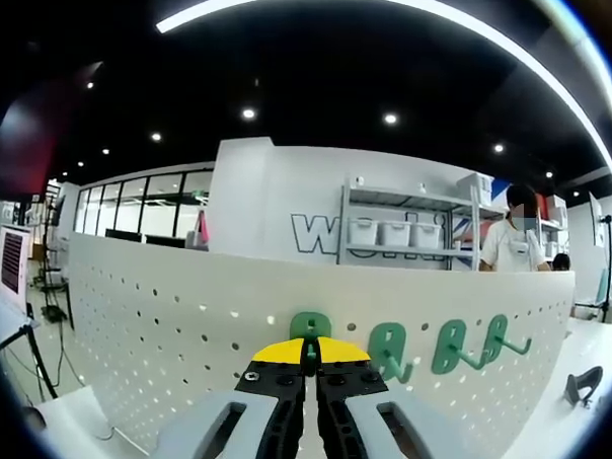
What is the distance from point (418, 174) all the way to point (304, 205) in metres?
1.594

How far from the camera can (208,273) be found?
0.135m

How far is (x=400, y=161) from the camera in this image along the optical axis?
2571mm

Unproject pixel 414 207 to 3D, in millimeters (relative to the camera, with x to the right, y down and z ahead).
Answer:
(1341, -288, 2399)

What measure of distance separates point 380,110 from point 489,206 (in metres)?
1.800

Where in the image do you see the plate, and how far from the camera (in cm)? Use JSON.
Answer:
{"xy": [156, 322], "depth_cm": 13.6}

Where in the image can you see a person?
(517, 246)

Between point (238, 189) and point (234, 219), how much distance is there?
358mm

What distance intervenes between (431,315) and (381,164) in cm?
277.3

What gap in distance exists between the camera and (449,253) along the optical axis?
1.875m

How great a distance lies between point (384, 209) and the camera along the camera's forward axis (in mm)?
2514

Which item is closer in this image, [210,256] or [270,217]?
[210,256]

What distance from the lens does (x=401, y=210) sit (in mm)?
2499

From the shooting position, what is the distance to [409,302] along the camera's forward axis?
11.9 cm

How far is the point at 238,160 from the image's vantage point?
251.0 cm

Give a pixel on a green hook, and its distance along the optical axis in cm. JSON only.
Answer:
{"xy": [309, 326], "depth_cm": 12.0}

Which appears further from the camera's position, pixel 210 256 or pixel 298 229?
pixel 298 229

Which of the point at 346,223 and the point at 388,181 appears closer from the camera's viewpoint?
the point at 346,223

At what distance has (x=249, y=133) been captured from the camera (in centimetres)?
278.2

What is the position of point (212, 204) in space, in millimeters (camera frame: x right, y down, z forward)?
(-1149, -319, 2445)
